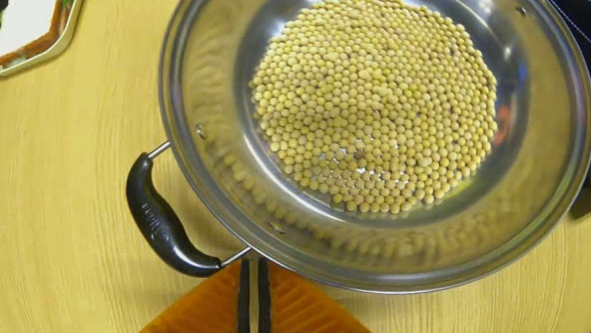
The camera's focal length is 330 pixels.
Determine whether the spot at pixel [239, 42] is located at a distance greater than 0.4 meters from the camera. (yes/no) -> No.
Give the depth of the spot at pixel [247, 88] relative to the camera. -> Looking through the camera, the spot at pixel [247, 88] is about 0.205 meters away.
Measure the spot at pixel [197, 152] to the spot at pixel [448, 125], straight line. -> The distance separating the spot at pixel [197, 152] and the spot at pixel [448, 125] is roughly 0.163 meters.
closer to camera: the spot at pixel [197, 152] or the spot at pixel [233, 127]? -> Looking at the spot at pixel [197, 152] and the spot at pixel [233, 127], what sits nearer the lens is the spot at pixel [197, 152].
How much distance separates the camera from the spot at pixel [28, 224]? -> The range from the camera to the spot at pixel [28, 224] is 0.207 meters.
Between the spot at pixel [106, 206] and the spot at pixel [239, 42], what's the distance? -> The vector from the spot at pixel [106, 206] to the spot at pixel [239, 42] has a length of 0.170 meters.
